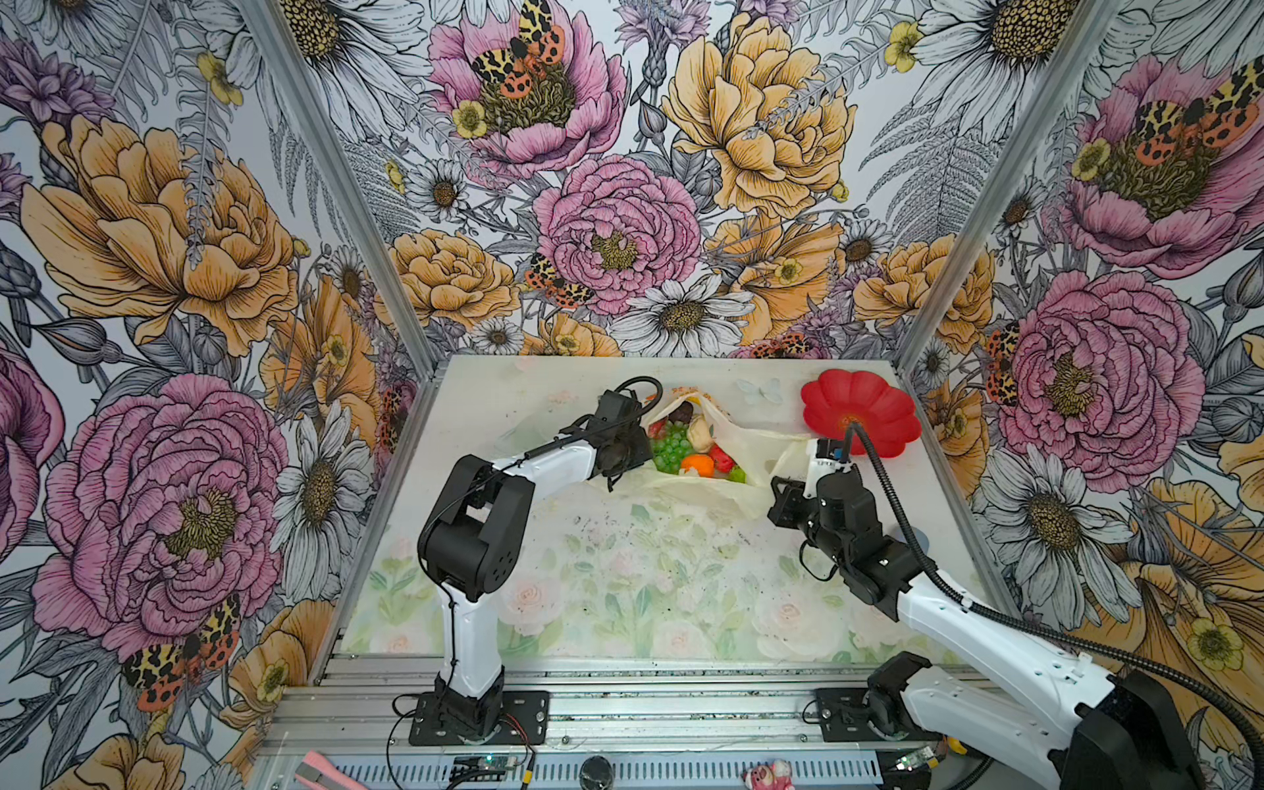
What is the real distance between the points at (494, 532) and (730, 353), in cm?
87.9
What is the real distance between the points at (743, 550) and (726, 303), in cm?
55.1
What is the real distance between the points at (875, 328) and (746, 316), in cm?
32.2
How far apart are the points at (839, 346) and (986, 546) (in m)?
0.541
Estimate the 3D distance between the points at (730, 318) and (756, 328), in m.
0.073
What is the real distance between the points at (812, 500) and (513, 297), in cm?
77.9
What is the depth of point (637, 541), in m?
0.944
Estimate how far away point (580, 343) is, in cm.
123.7
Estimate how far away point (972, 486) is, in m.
1.034
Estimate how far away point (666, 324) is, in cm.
119.3
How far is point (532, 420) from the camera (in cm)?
113.7
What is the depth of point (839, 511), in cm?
62.4
